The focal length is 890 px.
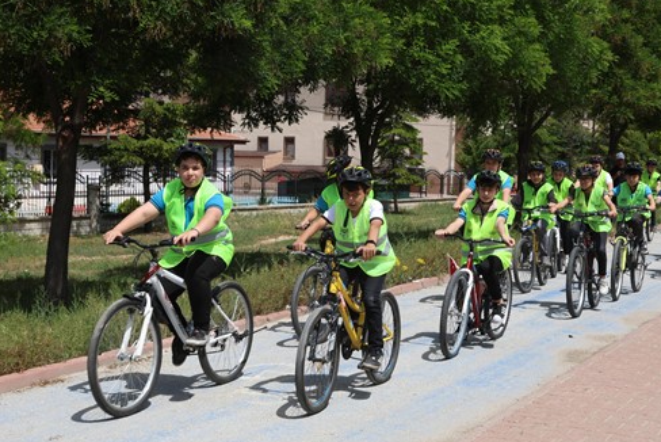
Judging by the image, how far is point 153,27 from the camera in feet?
30.7

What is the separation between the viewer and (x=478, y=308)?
8.85 m

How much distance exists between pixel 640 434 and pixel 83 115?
27.6 feet

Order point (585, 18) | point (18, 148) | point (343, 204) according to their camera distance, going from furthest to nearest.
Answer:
1. point (18, 148)
2. point (585, 18)
3. point (343, 204)

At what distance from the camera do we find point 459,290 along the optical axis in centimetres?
860

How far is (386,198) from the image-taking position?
1696 inches

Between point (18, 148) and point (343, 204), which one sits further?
point (18, 148)

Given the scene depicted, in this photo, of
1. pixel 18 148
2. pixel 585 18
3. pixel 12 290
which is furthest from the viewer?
pixel 18 148

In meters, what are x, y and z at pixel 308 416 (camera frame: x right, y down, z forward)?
(-0.16, 1.43, 6.56)

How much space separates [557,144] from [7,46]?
53784 mm

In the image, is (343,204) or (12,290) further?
(12,290)

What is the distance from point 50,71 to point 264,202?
920 inches

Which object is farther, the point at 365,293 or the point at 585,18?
the point at 585,18

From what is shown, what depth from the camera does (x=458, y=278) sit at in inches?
330

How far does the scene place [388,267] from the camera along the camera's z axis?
7.12 metres

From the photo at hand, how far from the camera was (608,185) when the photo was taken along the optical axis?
13.3m

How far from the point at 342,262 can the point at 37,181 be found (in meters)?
17.7

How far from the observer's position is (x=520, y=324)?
1050 cm

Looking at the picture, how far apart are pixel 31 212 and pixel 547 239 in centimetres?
1557

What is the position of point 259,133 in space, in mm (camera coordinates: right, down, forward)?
(-5061, -6218, 63413)

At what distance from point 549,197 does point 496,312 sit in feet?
15.9

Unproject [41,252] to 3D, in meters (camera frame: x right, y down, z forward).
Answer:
(-6.79, 0.75, 20.91)

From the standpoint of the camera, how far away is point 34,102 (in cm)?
1243
